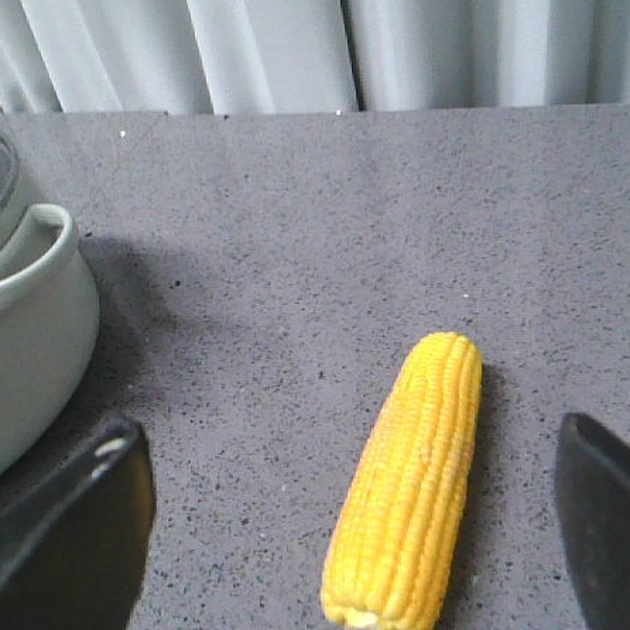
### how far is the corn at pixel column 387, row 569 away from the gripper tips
approx. 17.3 centimeters

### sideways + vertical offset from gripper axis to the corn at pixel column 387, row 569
right 1.5 centimeters, down 13.0 centimeters

